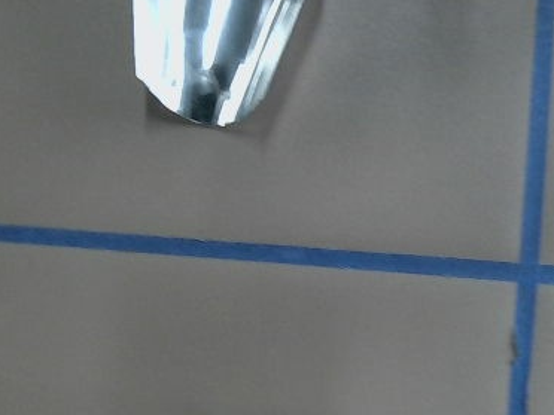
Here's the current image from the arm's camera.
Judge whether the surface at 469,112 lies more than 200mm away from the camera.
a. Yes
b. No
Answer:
a. Yes
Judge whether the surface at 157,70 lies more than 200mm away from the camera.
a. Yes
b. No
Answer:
a. Yes
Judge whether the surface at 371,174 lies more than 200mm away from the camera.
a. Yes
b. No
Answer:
a. Yes
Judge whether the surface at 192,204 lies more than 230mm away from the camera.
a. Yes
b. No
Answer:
a. Yes
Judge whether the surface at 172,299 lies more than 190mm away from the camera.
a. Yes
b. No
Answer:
a. Yes
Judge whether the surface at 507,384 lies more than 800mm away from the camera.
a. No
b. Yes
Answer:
a. No
